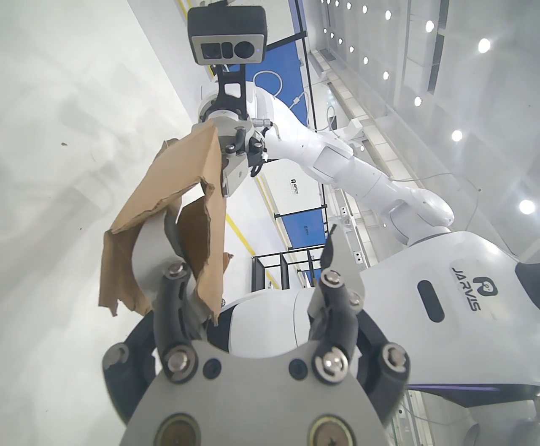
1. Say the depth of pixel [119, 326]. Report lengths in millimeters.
Measured from the camera, pixel [119, 326] is 263mm away.
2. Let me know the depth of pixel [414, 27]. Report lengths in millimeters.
Seen from the camera, pixel [414, 27] lies at a depth of 3457mm.
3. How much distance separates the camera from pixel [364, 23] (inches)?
Looking through the camera, pixel [364, 23] is about 181.9in away.
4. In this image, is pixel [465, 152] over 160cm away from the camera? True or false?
True
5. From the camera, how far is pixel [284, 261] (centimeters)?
The depth of pixel [284, 261] is 258.6cm.
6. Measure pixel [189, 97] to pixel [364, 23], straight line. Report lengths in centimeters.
Pixel [189, 97] and pixel [364, 23] sit about 573.0cm from each other.
